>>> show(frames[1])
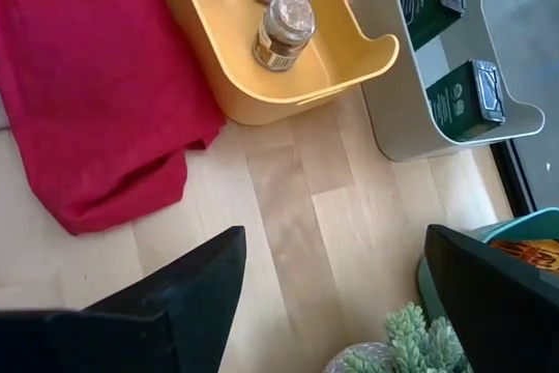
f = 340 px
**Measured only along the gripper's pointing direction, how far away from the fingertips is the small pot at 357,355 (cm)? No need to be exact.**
7

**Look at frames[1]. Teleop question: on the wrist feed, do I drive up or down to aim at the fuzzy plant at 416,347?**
down

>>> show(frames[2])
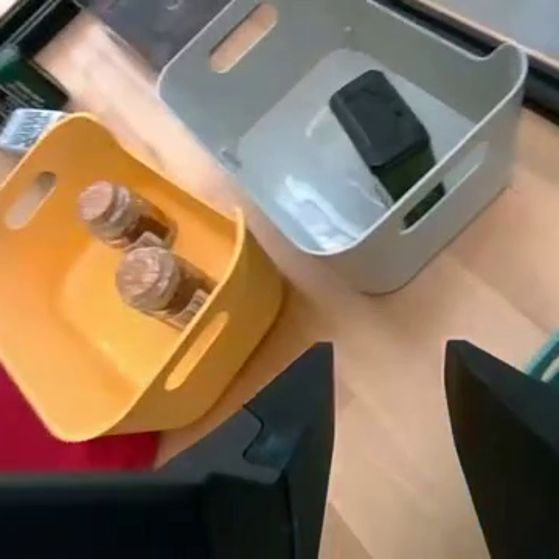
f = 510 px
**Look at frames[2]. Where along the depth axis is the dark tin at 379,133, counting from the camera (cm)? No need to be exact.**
23

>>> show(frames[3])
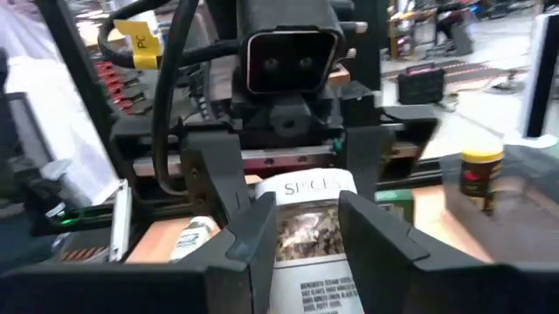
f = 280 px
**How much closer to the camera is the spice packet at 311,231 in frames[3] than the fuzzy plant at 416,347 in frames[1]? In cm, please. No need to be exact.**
9

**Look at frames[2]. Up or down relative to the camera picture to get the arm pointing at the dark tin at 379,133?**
up

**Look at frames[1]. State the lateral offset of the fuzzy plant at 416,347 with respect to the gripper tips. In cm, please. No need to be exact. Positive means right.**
6

